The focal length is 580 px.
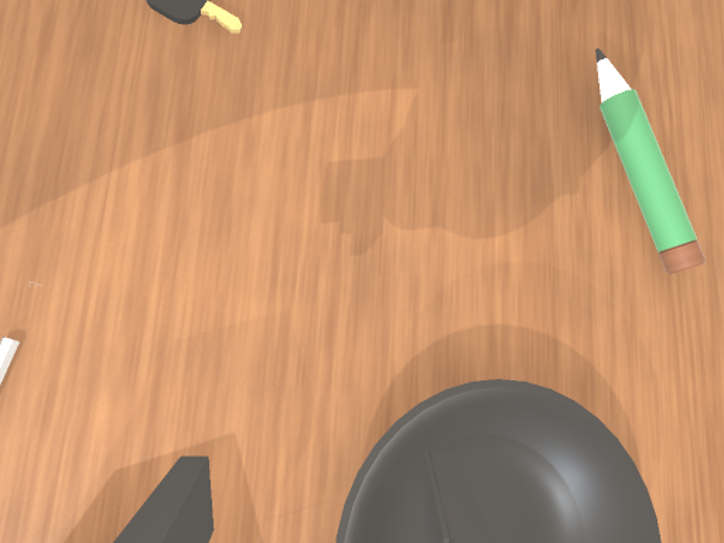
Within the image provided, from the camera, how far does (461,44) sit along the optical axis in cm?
28.6

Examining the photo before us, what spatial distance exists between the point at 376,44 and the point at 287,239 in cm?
10.6

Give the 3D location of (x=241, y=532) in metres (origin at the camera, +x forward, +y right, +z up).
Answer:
(0.217, -0.045, -0.097)

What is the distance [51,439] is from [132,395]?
0.099 feet

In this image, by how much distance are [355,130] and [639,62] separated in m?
0.165

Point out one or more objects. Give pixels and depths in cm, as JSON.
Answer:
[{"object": "marker", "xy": [646, 171], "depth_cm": 27.6}, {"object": "key", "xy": [194, 10], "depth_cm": 25.3}]

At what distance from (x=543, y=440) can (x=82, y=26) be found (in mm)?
257

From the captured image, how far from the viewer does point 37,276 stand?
220 millimetres

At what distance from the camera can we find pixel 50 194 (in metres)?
0.227

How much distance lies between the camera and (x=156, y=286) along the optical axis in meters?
0.229

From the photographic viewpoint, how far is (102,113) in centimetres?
23.8

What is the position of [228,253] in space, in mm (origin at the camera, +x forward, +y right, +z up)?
(238, -55, 7)

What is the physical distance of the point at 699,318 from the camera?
0.931ft

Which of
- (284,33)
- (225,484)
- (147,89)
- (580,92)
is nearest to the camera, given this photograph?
(225,484)

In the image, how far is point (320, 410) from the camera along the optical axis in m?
0.233

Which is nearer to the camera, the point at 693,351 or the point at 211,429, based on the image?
the point at 211,429

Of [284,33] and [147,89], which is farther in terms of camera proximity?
[284,33]

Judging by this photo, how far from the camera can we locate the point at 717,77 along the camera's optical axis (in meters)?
0.320
